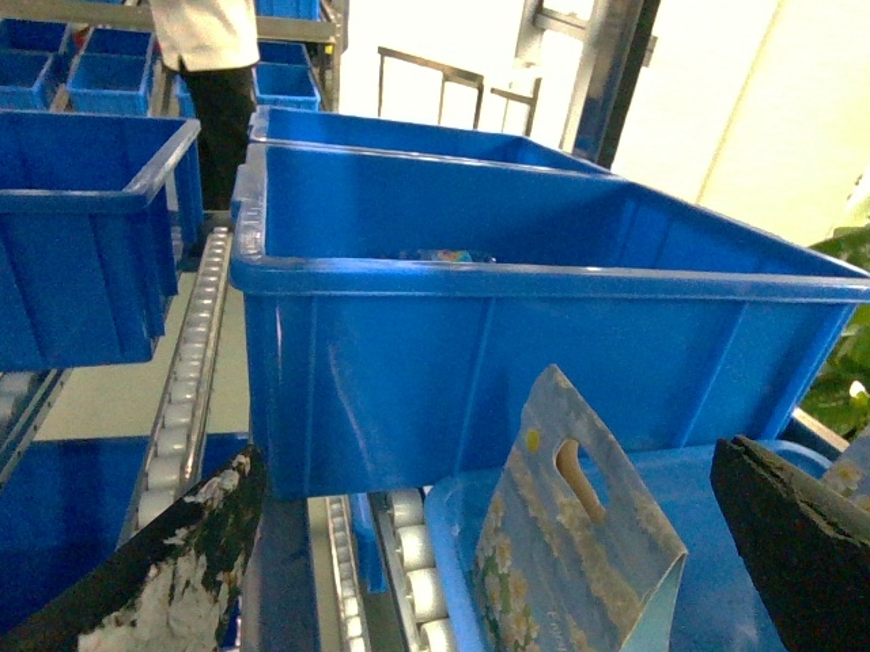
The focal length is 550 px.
can u tell if the flower gift bag at (578,571) is left or right of gripper right
The blue tray at (457,515): how far in front of the fingers, along the direction the hand points? Answer in centimetres. 17.9
How far is it, along the gripper's heading, from the fingertips to the flower gift bag at (578,571)? Answer in centimetres. 7.4
What planar nudge makes the fingers point straight at the blue tray at (457,515)? Answer in centimetres. Use signs: + is right and up. (-0.2, -21.8)
As the gripper's camera sees it, which way, up or down, to aim at the flower gift bag at (578,571)? down
